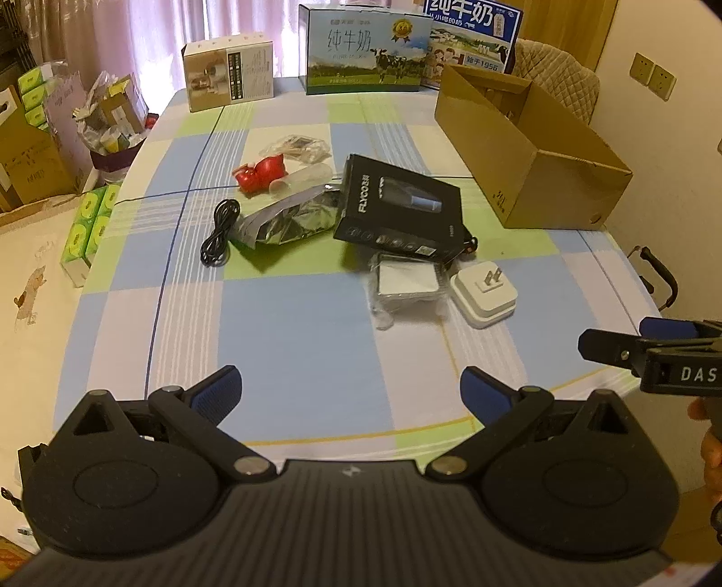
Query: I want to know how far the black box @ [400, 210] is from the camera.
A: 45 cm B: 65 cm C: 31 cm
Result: C
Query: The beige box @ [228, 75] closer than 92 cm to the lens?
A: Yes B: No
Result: A
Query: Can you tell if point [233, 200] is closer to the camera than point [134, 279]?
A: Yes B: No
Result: B
